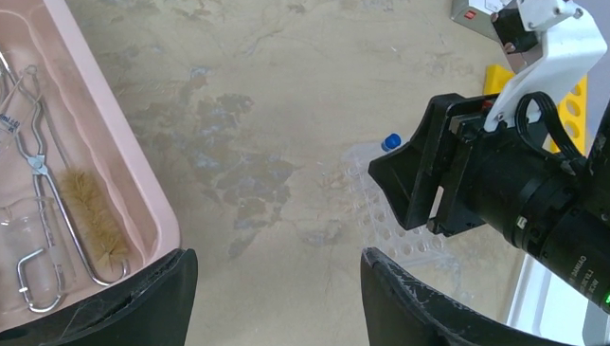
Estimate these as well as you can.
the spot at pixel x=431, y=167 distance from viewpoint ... 26.4 centimeters
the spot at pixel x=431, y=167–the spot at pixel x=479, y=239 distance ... 25.5 centimeters
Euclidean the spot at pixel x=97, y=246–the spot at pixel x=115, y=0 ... 26.0 centimeters
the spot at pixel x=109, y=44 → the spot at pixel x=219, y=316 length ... 28.5 centimeters
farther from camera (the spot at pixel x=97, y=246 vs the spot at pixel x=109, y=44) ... the spot at pixel x=109, y=44
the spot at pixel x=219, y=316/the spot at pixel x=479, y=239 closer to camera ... the spot at pixel x=219, y=316
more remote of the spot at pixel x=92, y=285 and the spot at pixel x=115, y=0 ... the spot at pixel x=115, y=0
